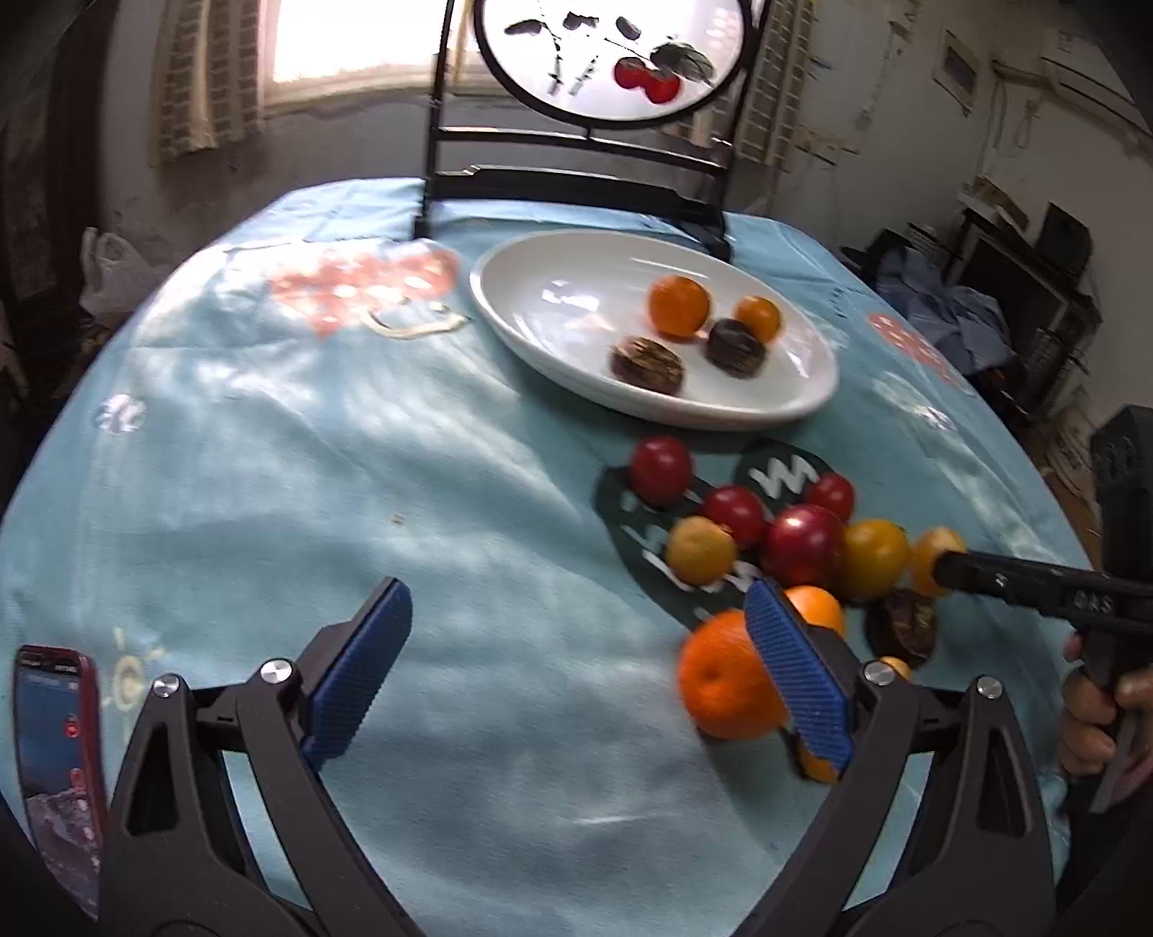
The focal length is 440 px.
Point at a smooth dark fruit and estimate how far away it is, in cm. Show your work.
Location: (662, 463)
Opposite edges: (661, 437), (661, 507)
Apparent span = 507 - 437 = 70 px
Actual span: about 3.1 cm
Distance from the camera = focal length * actual span / apparent span = 440 * 3.1 / 70 = 19.5 cm
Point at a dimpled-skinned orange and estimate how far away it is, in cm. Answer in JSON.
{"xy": [730, 698], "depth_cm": 11.5}
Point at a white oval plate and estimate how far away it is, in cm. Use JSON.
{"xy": [562, 298], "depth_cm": 31.2}
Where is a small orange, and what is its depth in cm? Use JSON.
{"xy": [678, 304], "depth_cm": 27.9}
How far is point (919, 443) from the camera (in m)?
0.276
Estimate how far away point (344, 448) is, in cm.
18.8
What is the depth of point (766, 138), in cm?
79.0
